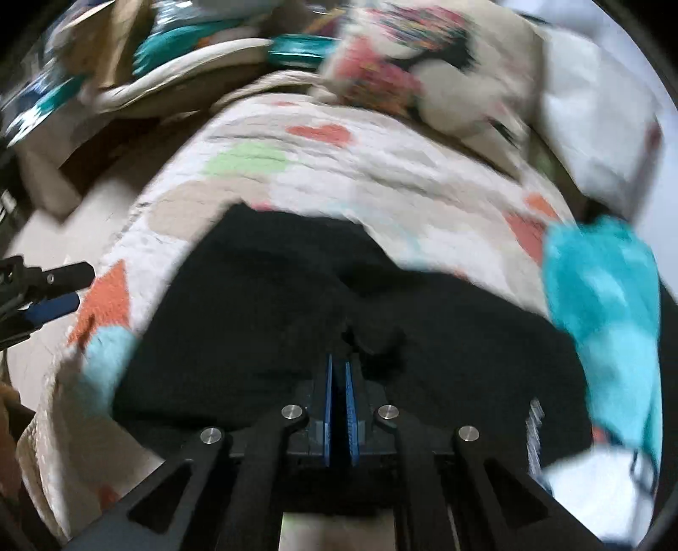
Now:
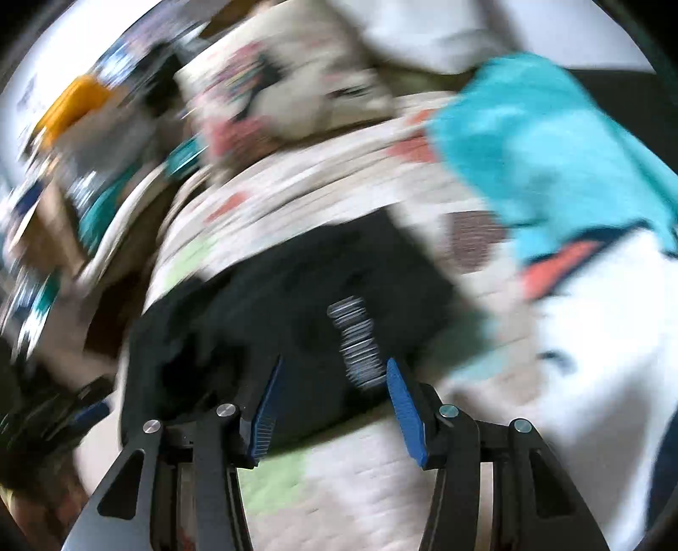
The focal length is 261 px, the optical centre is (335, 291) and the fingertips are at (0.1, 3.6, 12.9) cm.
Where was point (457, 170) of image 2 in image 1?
[550, 289]
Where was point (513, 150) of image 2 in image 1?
[607, 330]
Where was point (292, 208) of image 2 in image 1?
[400, 197]
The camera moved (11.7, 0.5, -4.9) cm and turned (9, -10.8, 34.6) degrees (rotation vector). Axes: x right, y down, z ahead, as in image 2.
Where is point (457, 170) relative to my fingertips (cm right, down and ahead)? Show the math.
Same point in image 1: (550, 289)
Lens distortion: too large to triangulate
Estimated depth ≈ 23.8 cm
Right of the camera ≈ 13.2 cm
Down from the camera ≈ -13.1 cm
Offset = (right, down, depth) - fingertips = (13.2, -13.1, 23.8) - (0.1, 3.6, 12.9) = (13.1, -16.7, 10.9) cm
Between the fingers? no
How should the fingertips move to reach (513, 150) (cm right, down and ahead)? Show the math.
Same point in image 1: (607, 330)
Lens distortion: too large to triangulate
Estimated depth ≈ 13.9 cm
Right of the camera ≈ 13.3 cm
Down from the camera ≈ -10.6 cm
Offset = (right, down, depth) - fingertips = (13.3, -10.6, 13.9) - (0.1, 3.6, 12.9) = (13.2, -14.2, 1.0) cm
Between the fingers? no
